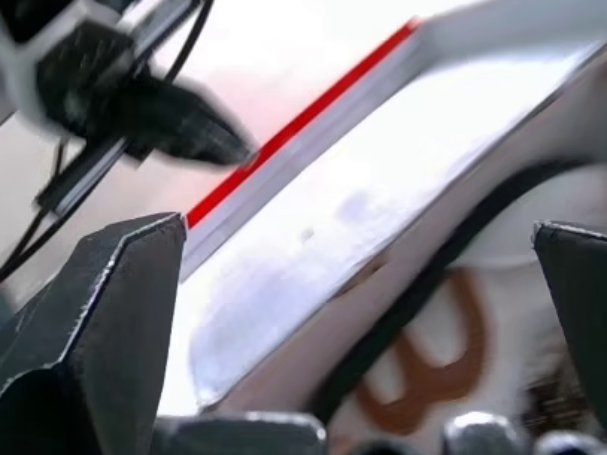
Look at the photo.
Q: I'd like to know how much farther the spot at 41,233 is than the spot at 90,322 from where the camera is. Answer in mm. Digits only.
A: 299
Q: I'd like to know how much farther the spot at 485,226 is than the spot at 216,445 from where the camera is. Answer in mm. Digits only.
A: 127
Q: the depth at the spot at 437,237? Answer in mm. Digits only.
A: 177
Q: I want to know how far the spot at 236,378 is from the camera. Answer in mm. Digits only.
A: 167
Q: How far back from the lens is the spot at 275,345? Answer in mm. Digits only.
A: 168
